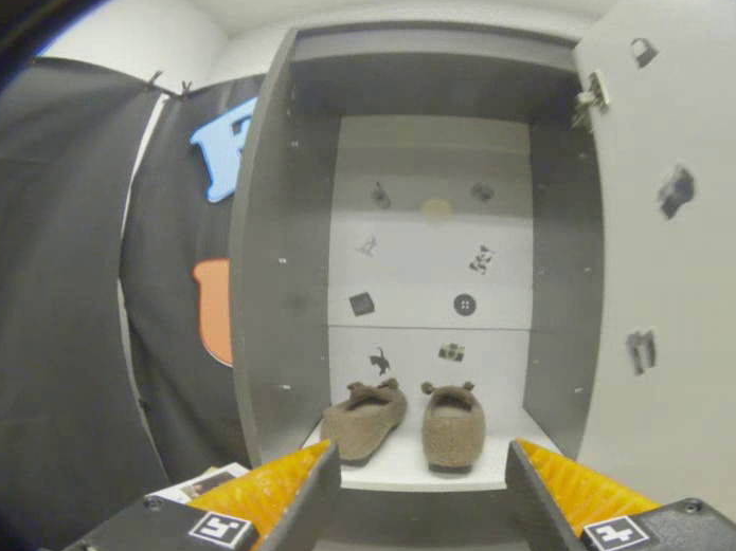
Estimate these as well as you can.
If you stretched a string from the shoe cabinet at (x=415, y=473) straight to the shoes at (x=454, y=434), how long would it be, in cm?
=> 8 cm.
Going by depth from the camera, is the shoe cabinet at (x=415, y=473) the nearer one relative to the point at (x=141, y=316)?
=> Yes.
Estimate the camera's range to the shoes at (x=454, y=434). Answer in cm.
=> 33 cm.
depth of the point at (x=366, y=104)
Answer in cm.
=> 55 cm.
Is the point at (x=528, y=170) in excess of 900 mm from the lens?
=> No.
